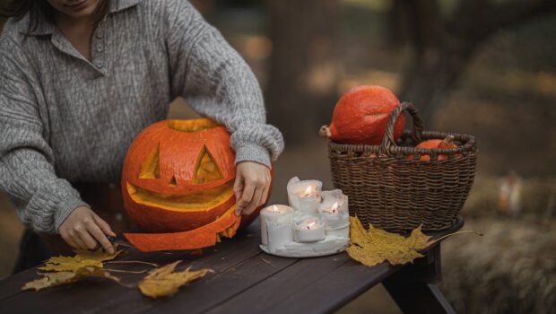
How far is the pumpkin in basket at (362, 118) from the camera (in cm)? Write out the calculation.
Edge pixels: (322, 126), (405, 126)
Actual size ≈ 24.8 cm
Size in the image = 405 - 322 = 83 px
Focal length ≈ 590 px
Depth = focal length × actual size / size in the image = 590 × 24.8 / 83 = 176.3 cm
